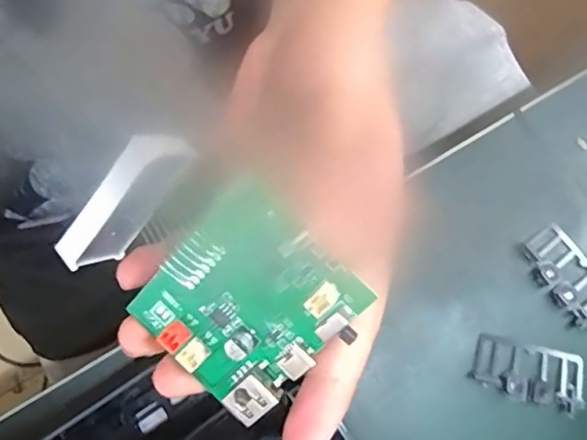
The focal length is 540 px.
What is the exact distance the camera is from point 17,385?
1031 millimetres

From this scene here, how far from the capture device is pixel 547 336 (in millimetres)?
274

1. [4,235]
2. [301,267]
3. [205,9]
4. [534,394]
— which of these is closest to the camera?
[301,267]

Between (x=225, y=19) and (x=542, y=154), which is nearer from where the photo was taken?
(x=542, y=154)

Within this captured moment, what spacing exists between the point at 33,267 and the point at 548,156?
39.0 cm

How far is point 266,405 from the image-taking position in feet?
0.470

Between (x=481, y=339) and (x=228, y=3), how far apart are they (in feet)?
0.780

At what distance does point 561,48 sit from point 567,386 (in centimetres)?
63.9

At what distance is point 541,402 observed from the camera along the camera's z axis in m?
0.263

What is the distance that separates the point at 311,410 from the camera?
0.154 m

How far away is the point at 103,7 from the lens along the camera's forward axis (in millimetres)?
289

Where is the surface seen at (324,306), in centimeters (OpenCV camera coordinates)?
(0.8, 2.1, 13.1)

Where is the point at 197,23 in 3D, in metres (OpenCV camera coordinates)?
(-0.058, -0.118, 0.325)

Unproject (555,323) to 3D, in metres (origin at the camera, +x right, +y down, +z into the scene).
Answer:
(0.133, 0.053, 0.275)

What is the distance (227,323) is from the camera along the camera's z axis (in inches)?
5.76

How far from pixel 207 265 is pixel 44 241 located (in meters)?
0.350

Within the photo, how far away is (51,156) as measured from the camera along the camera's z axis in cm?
36.8

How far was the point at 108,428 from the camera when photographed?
263 millimetres

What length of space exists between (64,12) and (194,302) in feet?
0.674

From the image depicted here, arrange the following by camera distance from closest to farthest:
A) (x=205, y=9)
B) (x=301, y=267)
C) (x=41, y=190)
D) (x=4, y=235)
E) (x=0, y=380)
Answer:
1. (x=301, y=267)
2. (x=205, y=9)
3. (x=41, y=190)
4. (x=4, y=235)
5. (x=0, y=380)

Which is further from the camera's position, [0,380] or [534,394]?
[0,380]

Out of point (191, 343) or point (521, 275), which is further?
point (521, 275)

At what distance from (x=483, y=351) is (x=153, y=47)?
0.253 meters
